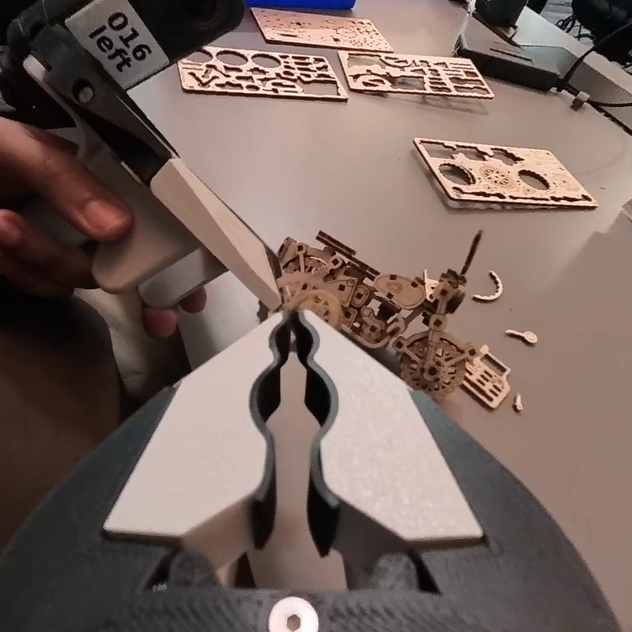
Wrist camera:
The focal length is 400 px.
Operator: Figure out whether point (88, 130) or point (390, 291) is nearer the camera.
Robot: point (88, 130)
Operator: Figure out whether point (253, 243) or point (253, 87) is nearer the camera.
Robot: point (253, 243)
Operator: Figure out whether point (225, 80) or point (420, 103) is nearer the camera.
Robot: point (225, 80)
